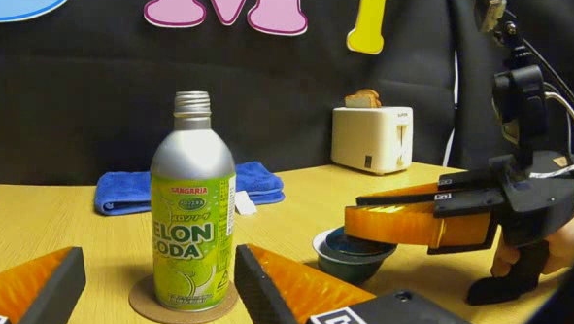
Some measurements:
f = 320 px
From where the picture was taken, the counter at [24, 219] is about 32 centimetres away.
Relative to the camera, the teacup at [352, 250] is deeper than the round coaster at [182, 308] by 5 centimetres.
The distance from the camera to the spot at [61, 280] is 9 centimetres.
